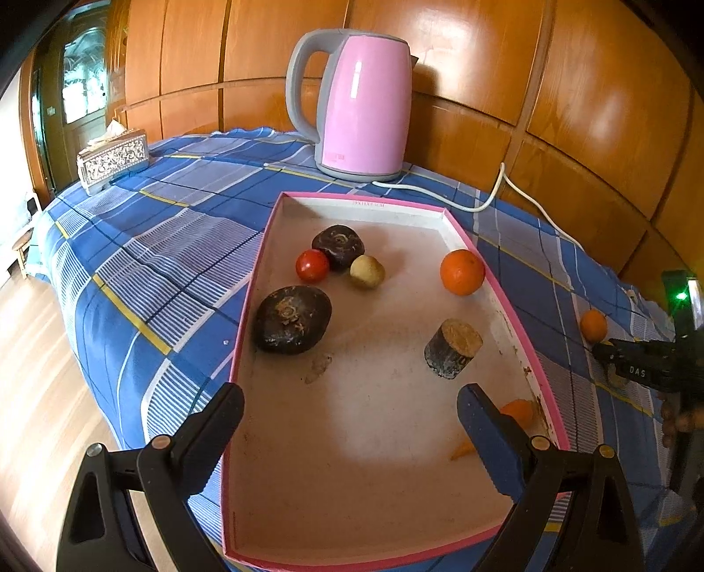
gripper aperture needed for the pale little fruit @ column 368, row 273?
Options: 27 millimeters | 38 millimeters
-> 27 millimeters
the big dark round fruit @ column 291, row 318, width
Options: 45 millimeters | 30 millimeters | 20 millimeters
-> 45 millimeters
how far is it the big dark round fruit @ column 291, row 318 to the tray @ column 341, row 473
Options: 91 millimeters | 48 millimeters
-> 91 millimeters
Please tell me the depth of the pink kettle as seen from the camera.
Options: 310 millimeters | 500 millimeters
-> 310 millimeters
